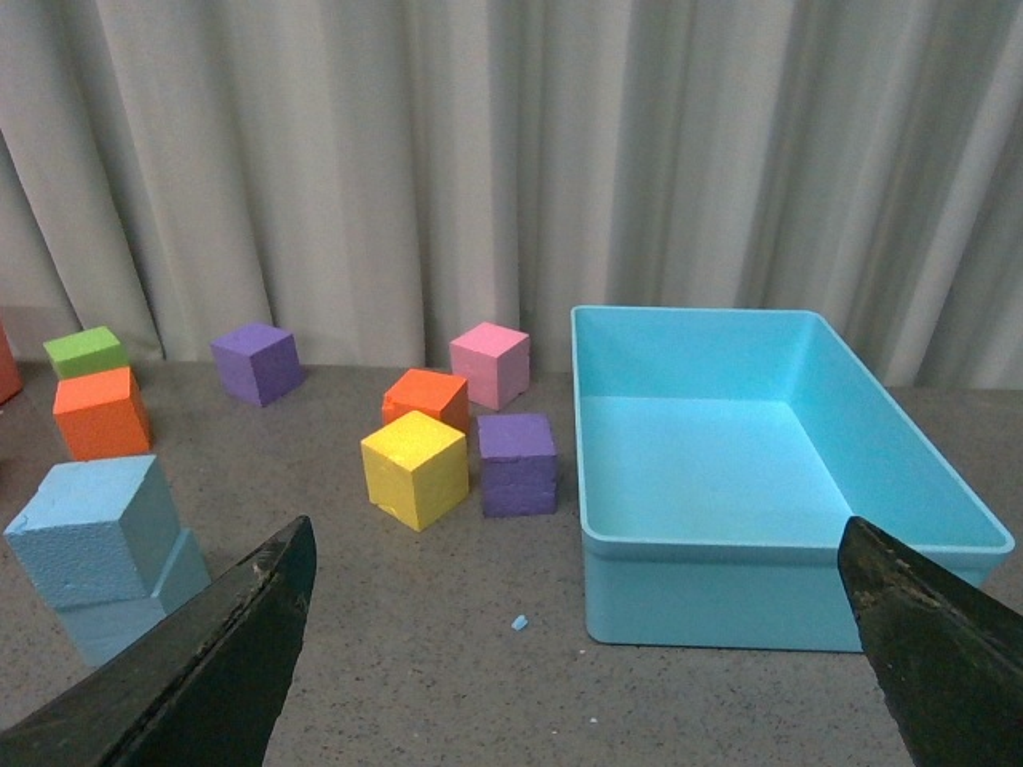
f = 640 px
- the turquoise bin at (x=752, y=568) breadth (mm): 279
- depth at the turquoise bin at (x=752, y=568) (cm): 35
